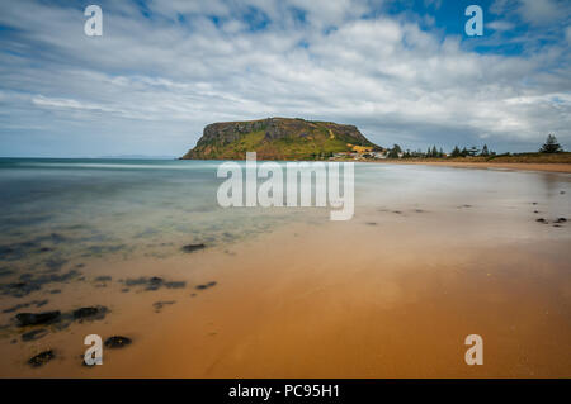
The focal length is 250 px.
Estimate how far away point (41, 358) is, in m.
2.61
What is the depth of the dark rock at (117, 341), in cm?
286.3
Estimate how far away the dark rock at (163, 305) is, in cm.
367.6
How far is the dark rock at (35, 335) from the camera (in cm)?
300.0
